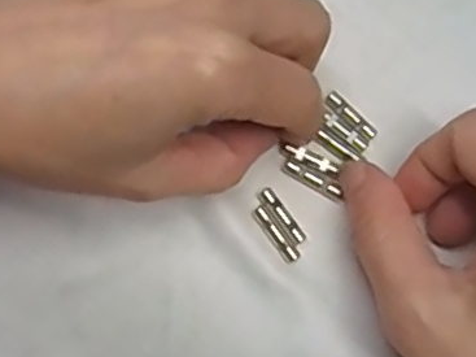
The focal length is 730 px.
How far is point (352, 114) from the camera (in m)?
0.241
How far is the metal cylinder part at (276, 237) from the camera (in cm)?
23.4
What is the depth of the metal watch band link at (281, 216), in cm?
23.5
